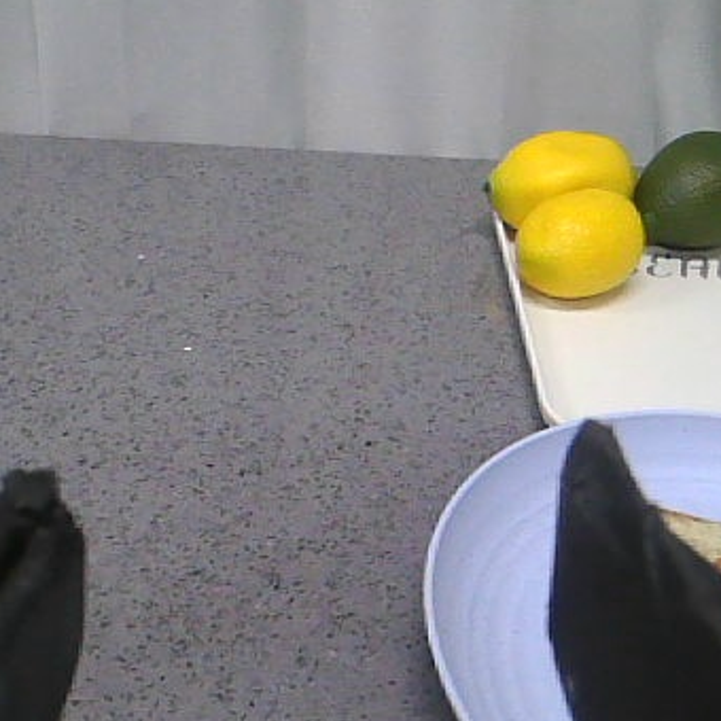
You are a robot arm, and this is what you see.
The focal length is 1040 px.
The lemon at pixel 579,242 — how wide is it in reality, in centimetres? 6.5cm wide.
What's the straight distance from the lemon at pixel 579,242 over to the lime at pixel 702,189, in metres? About 0.097m.
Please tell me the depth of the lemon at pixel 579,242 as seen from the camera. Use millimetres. Its depth is about 526mm.
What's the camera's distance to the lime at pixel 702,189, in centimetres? It's about 57.4cm away.
